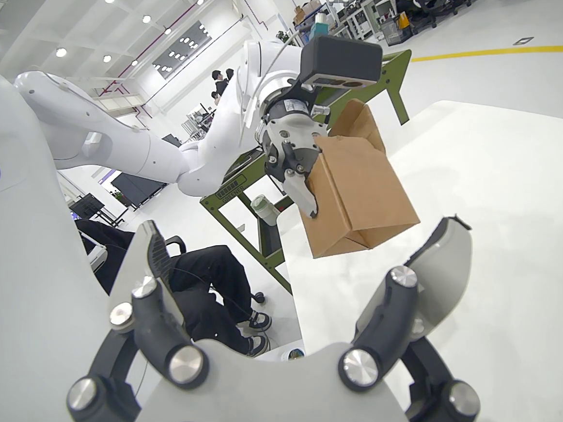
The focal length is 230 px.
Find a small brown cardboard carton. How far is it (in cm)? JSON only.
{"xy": [362, 202], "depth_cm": 19.9}
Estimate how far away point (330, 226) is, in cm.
21.1
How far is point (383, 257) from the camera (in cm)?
41.0
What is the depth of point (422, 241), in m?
0.381
